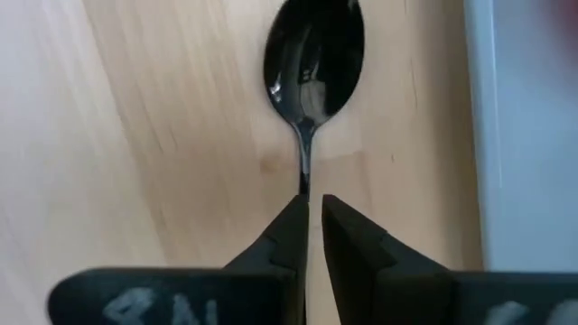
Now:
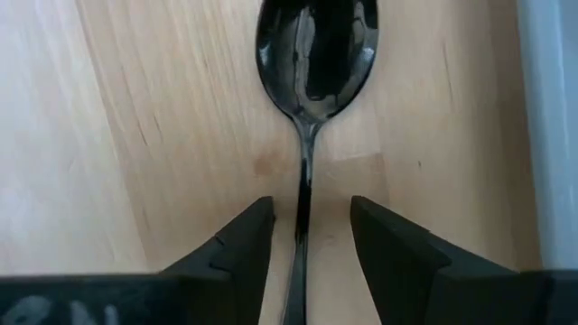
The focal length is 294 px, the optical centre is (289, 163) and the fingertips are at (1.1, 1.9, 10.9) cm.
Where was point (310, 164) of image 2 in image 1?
[308, 163]
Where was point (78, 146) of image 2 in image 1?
[95, 154]
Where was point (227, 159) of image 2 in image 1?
[235, 162]
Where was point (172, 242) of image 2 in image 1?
[189, 240]
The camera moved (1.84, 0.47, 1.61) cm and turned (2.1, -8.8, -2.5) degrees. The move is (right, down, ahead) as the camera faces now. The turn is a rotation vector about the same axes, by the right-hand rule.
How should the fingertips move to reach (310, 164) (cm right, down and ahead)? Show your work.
Match in image 1: (308, 163)
Lens distortion: small
Without the rotation = (308, 163) rotated by (-2.1, 8.8, 2.5) degrees = (354, 176)
Parallax in x = 354 - 310 = 44 px
Pixels from centre = 354 - 289 = 65 px
Depth = (focal length × move right - pixels from centre × move ahead) / parallax = (294 × 1.84 - 65 × 1.61) / 44 = (540.96 - 104.65) / 44 = 436.31 / 44 = 9.9 cm
Right of the camera = (x - centre x) × depth / focal length = (310 - 289) × 9.9 / 294 = 0.7 cm
Down from the camera = (y - centre y) × depth / focal length = (164 - 163) × 9.9 / 294 = 0.0 cm
Offset = (right, down, depth) - fingertips = (0.7, 0.0, 9.9) - (1.1, 1.9, 10.9) = (-0.4, -1.9, -1.0) cm
Is that point where the fingertips would close? no
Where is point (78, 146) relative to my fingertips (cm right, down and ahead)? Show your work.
Match in image 1: (95, 154)
Lens distortion: small
Without the rotation = (95, 154) rotated by (-2.1, 8.8, 2.5) degrees = (155, 158)
Parallax in x = 155 - 78 = 77 px
Pixels from centre = 155 - 289 = -134 px
Depth = (focal length × move right - pixels from centre × move ahead) / parallax = (294 × 1.84 - (-134) × 1.61) / 77 = (540.96 - (-215.74)) / 77 = 756.7 / 77 = 9.8 cm
Right of the camera = (x - centre x) × depth / focal length = (78 - 289) × 9.8 / 294 = -7.0 cm
Down from the camera = (y - centre y) × depth / focal length = (146 - 163) × 9.8 / 294 = -0.6 cm
Offset = (right, down, depth) - fingertips = (-7.0, -0.6, 9.8) - (1.1, 1.9, 10.9) = (-8.1, -2.5, -1.1) cm
Is that point where the fingertips would close? no
